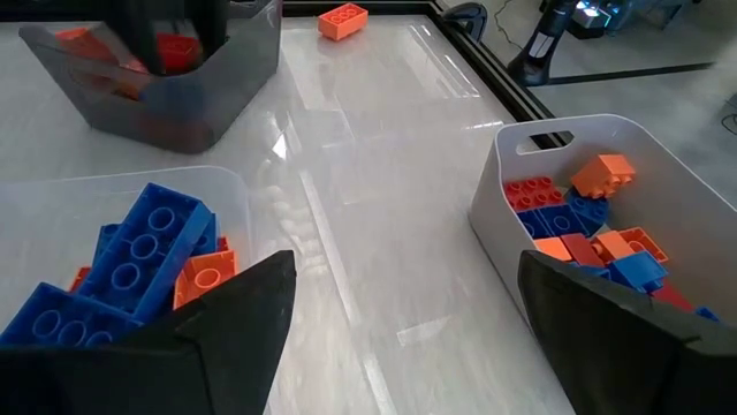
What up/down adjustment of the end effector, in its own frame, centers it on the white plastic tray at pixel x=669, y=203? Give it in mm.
down by 39

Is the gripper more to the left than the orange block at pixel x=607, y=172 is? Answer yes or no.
Yes.

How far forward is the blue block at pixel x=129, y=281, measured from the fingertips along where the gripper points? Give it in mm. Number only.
65

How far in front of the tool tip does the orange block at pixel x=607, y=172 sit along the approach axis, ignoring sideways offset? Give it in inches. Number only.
7.5

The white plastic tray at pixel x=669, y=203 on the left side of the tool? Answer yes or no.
No.

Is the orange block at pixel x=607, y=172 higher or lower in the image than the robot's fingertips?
Higher.

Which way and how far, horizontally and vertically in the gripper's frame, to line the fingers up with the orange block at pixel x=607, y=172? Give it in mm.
right by 177, down by 21

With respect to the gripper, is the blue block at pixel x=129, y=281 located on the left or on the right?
left

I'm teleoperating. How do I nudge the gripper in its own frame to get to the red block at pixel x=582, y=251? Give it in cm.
right by 14.4, down by 6.9, forward by 14.7

